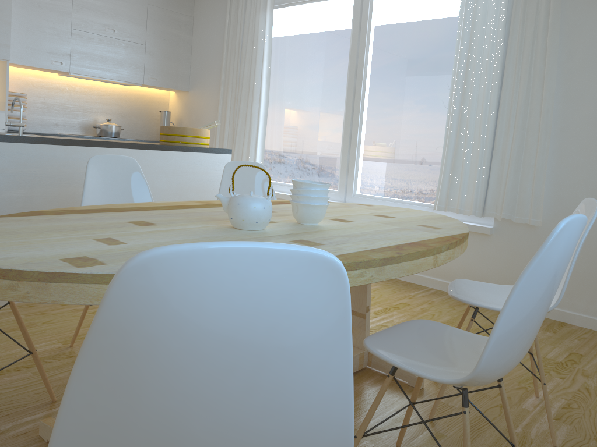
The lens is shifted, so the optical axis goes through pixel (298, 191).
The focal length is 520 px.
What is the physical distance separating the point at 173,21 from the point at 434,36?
10.1ft

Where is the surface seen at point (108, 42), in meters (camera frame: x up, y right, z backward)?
(1.51, -1.93, -5.22)

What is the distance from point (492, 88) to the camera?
3.58 metres

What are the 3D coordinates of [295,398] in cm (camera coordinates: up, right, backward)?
(-26, 0, -65)

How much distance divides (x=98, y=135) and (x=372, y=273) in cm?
479

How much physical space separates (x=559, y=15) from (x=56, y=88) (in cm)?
459

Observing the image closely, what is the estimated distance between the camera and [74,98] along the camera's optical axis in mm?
5422

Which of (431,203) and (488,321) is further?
(431,203)

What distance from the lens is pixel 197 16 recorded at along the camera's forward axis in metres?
5.90

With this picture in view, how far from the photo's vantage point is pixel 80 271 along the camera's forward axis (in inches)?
40.7

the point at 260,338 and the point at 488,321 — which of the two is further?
the point at 488,321

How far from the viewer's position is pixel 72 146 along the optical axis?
10.0 feet

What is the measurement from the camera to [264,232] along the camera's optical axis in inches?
65.3

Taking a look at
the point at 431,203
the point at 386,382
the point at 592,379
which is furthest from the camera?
the point at 431,203

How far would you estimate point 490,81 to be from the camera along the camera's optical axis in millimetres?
3597

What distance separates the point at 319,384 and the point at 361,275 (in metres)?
0.70

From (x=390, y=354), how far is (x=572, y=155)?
256 cm

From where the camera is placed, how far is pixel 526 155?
3.46m

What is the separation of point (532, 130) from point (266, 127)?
2.67 metres

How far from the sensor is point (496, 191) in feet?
11.8

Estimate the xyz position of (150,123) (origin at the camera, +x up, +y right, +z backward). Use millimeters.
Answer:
(808, -1756, -6132)

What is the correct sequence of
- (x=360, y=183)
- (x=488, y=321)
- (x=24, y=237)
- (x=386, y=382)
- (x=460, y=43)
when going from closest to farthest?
1. (x=24, y=237)
2. (x=386, y=382)
3. (x=488, y=321)
4. (x=460, y=43)
5. (x=360, y=183)

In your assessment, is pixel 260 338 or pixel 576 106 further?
pixel 576 106
